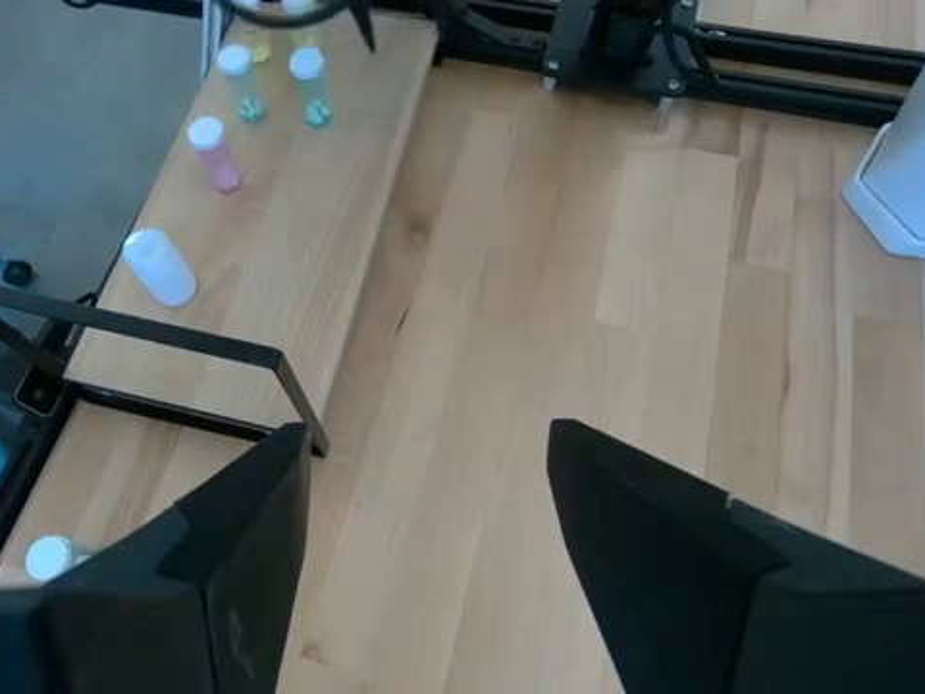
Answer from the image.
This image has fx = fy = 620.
- the translucent pink plastic bottle left-right relation to gripper: Left.
